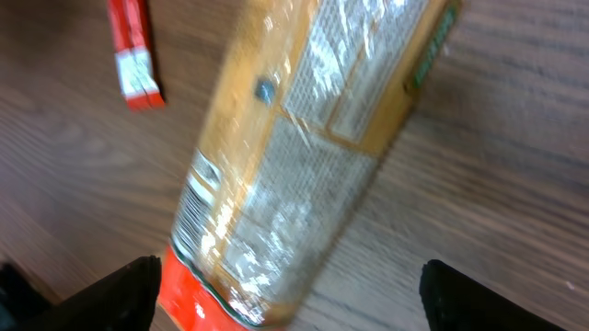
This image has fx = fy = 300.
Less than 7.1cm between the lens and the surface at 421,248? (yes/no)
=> no
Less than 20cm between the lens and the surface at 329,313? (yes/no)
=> yes
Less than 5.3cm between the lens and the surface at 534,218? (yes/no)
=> no
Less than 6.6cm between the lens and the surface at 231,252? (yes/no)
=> no
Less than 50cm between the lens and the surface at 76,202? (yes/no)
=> yes
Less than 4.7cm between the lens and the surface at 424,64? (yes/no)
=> no
